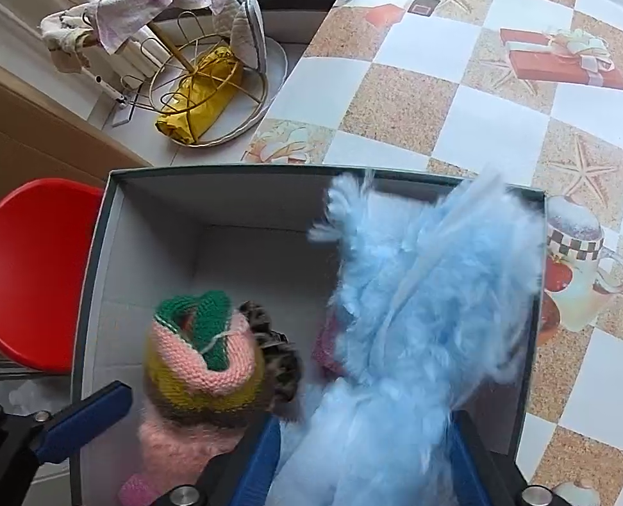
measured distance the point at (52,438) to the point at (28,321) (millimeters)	497
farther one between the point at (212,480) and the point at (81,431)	point at (81,431)
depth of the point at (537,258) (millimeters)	114
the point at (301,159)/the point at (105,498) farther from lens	point at (301,159)
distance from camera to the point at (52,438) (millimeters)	119
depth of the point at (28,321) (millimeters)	488
